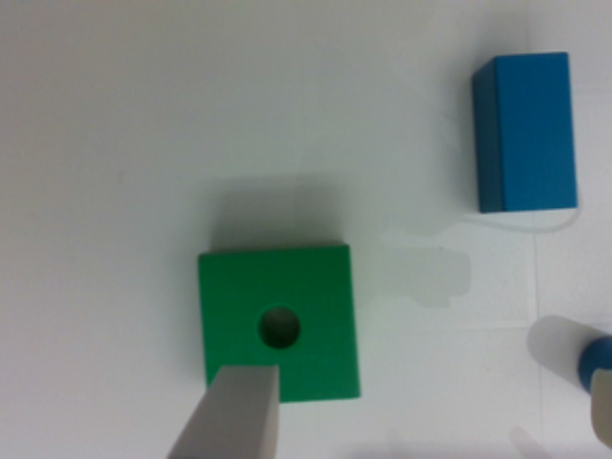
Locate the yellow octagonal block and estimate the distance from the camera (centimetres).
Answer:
I can't find the yellow octagonal block in this picture.
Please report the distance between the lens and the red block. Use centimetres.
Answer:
I can't tell, because I don't see any red block.
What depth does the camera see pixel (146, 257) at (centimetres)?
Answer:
25.5 cm
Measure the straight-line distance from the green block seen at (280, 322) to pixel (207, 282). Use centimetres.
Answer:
3.8 cm
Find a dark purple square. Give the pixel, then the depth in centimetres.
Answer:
I don't see the dark purple square anywhere in the frame.
